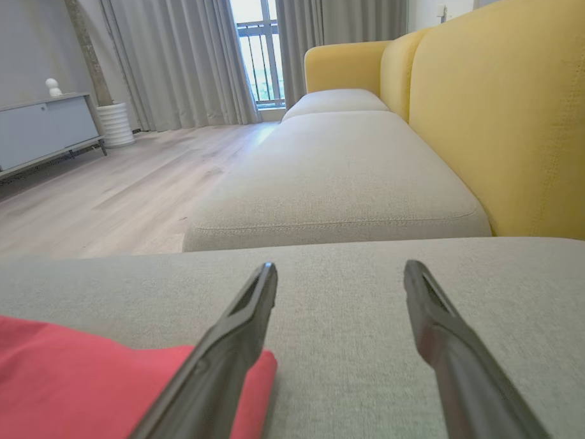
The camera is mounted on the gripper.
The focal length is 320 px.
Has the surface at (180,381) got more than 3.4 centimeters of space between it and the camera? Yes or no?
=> Yes.
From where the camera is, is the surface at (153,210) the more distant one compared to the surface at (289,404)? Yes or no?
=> Yes.
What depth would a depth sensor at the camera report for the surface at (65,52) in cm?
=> The distance between the lens and the surface at (65,52) is 293.9 centimeters.
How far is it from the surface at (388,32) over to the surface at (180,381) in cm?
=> distance from the surface at (388,32) to the surface at (180,381) is roughly 365.0 centimeters
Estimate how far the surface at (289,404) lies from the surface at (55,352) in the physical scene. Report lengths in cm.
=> The distance separating the surface at (55,352) and the surface at (289,404) is roughly 14.6 centimeters.
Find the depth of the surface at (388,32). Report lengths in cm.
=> In this image, the depth of the surface at (388,32) is roughly 306.7 centimeters.
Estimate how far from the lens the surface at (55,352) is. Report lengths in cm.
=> Measured from the camera, the surface at (55,352) is 20.0 centimeters away.
